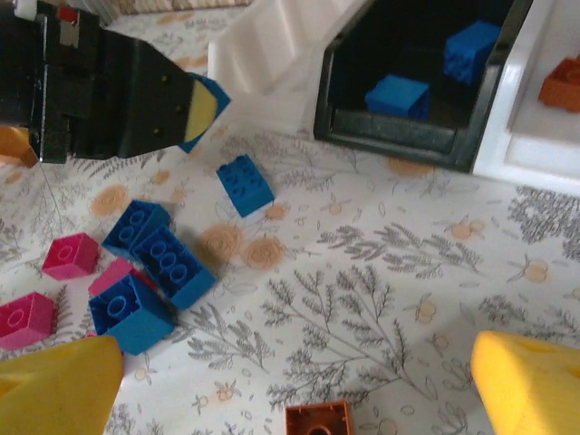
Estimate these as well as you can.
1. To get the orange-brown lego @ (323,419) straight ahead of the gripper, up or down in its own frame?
Down.
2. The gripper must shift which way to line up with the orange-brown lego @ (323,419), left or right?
right
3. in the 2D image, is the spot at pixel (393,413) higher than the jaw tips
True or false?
False.
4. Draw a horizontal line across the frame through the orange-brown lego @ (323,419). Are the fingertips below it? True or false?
False.
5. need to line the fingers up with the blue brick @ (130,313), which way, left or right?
left
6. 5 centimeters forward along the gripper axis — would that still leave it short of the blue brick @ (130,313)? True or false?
True.
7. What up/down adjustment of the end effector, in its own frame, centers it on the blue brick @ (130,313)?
Down by 7.7 centimeters.
